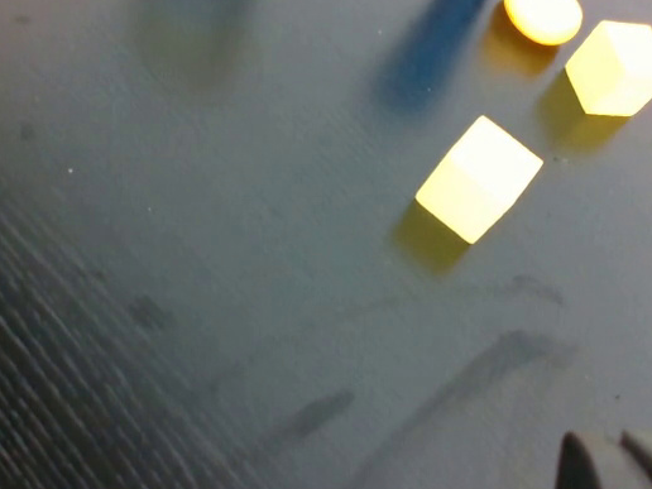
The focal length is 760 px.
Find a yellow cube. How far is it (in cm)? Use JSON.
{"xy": [478, 176], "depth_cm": 33.8}
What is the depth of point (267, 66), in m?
0.387
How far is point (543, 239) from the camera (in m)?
0.401
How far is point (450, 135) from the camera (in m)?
0.410
